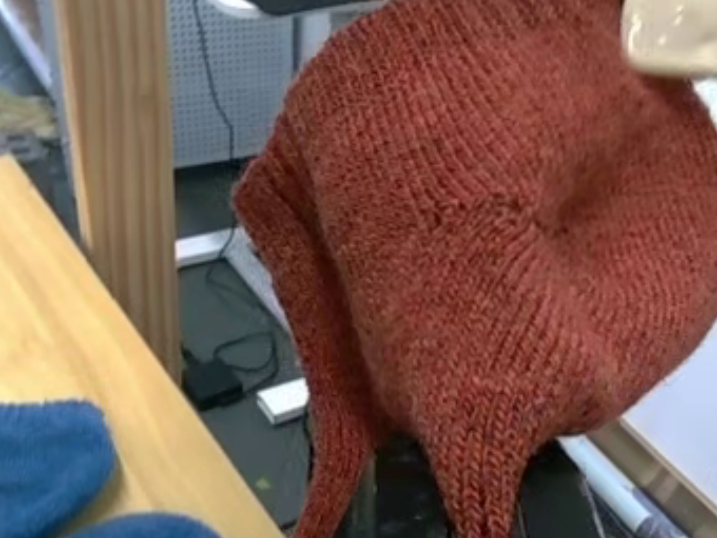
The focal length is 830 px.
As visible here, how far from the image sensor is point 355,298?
9.4 cm

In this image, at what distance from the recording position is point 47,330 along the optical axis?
1.307ft

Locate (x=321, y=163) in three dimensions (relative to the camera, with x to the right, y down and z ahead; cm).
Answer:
(-0.4, -1.2, 9.8)

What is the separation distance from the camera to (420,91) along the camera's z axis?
9.4 centimetres

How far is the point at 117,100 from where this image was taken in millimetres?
428

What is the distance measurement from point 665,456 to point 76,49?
37.99 inches

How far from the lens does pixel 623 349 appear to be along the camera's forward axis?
8.9 cm

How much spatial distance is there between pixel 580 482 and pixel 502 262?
0.024m

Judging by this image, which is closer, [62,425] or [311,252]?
[311,252]

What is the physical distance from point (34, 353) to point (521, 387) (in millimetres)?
349

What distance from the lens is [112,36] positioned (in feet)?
1.338

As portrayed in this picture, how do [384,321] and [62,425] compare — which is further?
[62,425]

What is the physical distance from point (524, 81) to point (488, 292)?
0.087 ft

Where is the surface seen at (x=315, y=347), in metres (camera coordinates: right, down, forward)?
(-0.006, 0.010, 0.105)

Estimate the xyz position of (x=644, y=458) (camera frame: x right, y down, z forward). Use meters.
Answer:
(0.400, 0.267, 1.124)

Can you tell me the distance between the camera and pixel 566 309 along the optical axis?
0.083 meters

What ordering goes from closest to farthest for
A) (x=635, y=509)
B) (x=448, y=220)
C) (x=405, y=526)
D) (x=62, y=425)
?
(x=405, y=526) → (x=448, y=220) → (x=62, y=425) → (x=635, y=509)

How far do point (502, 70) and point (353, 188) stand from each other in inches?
0.84

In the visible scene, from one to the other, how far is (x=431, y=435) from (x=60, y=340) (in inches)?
13.77

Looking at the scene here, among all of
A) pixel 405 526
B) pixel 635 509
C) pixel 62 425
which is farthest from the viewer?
pixel 635 509

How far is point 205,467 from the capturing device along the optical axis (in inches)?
12.97

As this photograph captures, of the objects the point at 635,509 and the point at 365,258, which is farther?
the point at 635,509

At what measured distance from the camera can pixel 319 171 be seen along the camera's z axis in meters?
0.098
